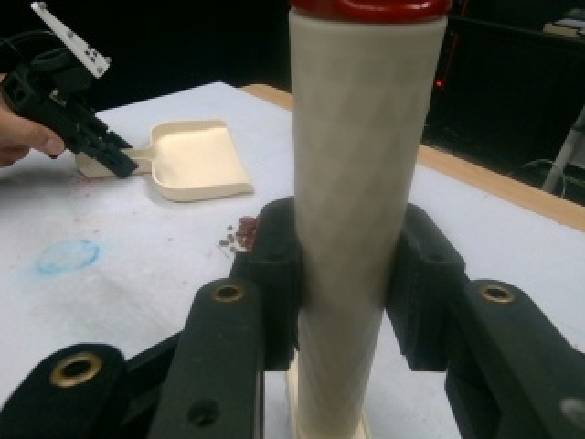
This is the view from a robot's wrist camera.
(1) Please tell me the depth of the spot at column 437, row 321 as seen from the camera. I need it in cm. Answer in JSON.
Solution: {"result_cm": 7.8}
(2) Estimate the distance between the camera and the spot at column 421, row 412. I need it in cm. Answer in JSON.
Solution: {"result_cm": 24.5}
(3) How much further from the camera does the dustpan at column 194, row 160 appear to be than the spot at column 450, row 286, in cm? Answer in JSON.
Solution: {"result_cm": 41.9}
(4) Depth comparison between the spot at column 11, row 229 and the spot at column 445, row 161: which is farther? Answer in JSON.
Solution: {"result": "spot at column 445, row 161"}
